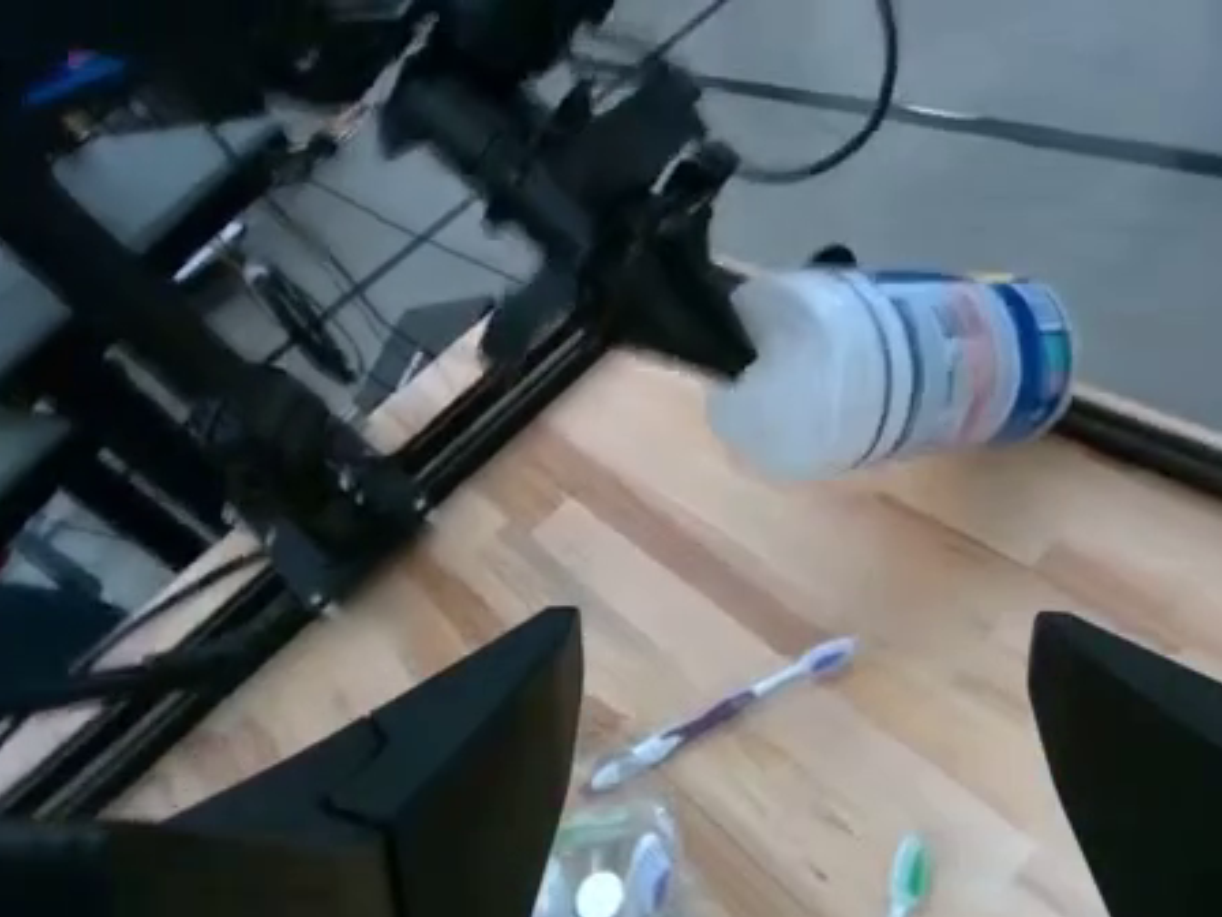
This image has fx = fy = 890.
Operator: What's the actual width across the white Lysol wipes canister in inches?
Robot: 4.1
